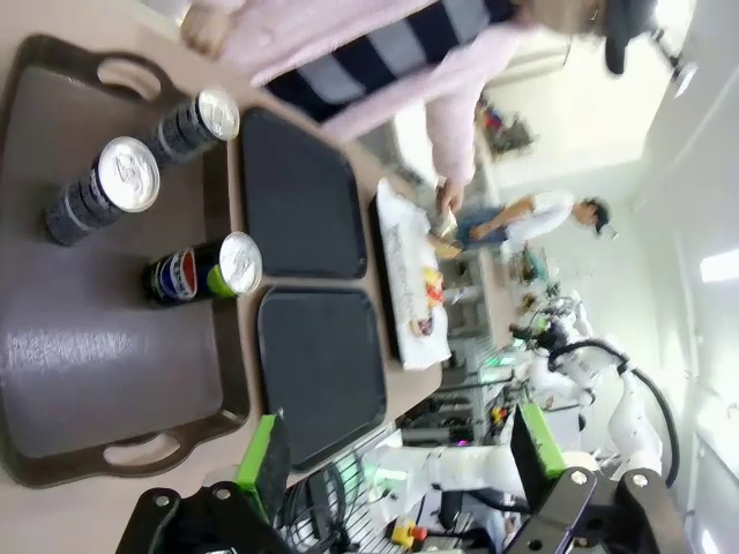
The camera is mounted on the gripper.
Which is closest to the camera between pixel (x=546, y=387) and pixel (x=357, y=181)?
pixel (x=357, y=181)

Estimate the camera's range to pixel (x=349, y=278). Answer in m. No need to be exact.
approx. 0.8 m

Looking at this photo, what's the depth of pixel (x=453, y=395) in m? No need to be exact.
approx. 2.7 m

For this image, determine the depth of pixel (x=723, y=302). Answer in m. No need to be exact.
approx. 2.6 m

Depth of pixel (x=696, y=455) from the viewer in m? No need to be exact.
approx. 3.2 m

Depth estimate for pixel (x=200, y=70), please. Answer in m. No need to be exact.
approx. 0.5 m

Now find how far pixel (x=696, y=455) is from pixel (x=200, y=70). Answer in m. No need to be exact.
approx. 4.8 m

